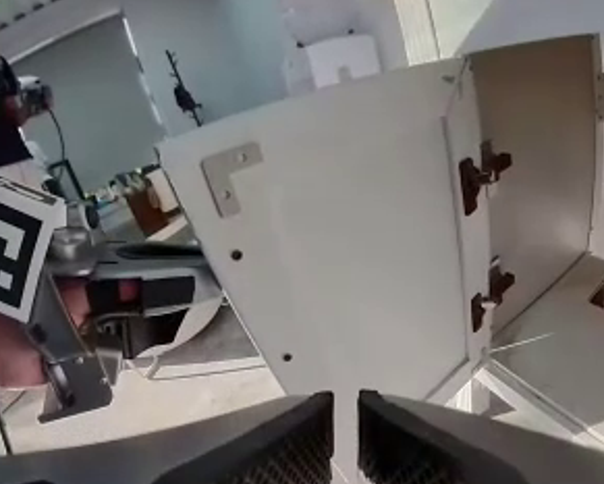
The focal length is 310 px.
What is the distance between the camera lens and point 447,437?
0.218 ft

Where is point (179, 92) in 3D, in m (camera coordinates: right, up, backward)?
(-1.445, 1.701, -3.360)

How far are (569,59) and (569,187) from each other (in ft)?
0.750

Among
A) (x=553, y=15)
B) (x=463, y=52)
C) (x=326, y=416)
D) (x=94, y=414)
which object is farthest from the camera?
(x=94, y=414)

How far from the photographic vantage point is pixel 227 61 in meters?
3.459

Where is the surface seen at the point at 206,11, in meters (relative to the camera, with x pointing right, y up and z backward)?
(-1.225, 2.742, -3.249)

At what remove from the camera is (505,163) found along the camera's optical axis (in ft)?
1.063

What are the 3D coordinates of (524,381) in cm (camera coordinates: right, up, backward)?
(32.7, -21.4, -37.6)

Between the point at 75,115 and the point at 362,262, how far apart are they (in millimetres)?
4499

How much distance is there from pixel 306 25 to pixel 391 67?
35.9 centimetres

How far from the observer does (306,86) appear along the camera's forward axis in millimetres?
1093

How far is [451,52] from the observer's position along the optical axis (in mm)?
258

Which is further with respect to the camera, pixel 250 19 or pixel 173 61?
pixel 173 61

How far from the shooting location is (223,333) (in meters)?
1.140

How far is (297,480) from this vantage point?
3.24 inches

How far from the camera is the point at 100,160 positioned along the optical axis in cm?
359.9

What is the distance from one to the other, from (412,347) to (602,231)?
61.3cm

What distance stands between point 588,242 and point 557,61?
440 mm

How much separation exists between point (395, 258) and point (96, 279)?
0.773 ft

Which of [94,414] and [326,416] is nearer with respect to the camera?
[326,416]

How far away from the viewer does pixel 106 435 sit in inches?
33.86

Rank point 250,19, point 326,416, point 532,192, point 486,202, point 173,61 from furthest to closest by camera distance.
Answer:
point 173,61
point 250,19
point 532,192
point 486,202
point 326,416

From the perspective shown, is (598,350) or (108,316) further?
(598,350)
